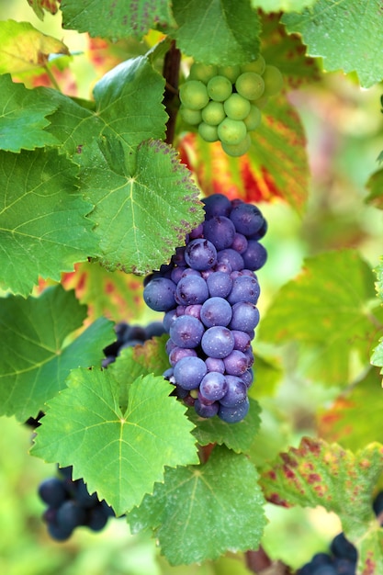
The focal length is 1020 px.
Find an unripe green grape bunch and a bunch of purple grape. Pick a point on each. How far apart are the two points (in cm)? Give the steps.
Unripe green grape bunch: pixel (228, 101), depth ≈ 55.9 cm
Bunch of purple grape: pixel (213, 308), depth ≈ 52.9 cm
Difference across the image ≈ 11.3 cm
Depth difference = 55.9 − 52.9 = 3.0 cm
Straight-line distance = √(difference across the image² + depth difference²) = √(11.3² + 3.0²) = 11.7 cm
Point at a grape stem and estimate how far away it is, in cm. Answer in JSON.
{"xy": [171, 89], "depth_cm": 59.6}
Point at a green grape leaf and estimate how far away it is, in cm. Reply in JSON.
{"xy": [116, 434], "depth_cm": 53.9}
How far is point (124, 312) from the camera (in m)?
0.76
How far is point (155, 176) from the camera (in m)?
0.54
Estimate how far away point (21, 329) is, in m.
0.64
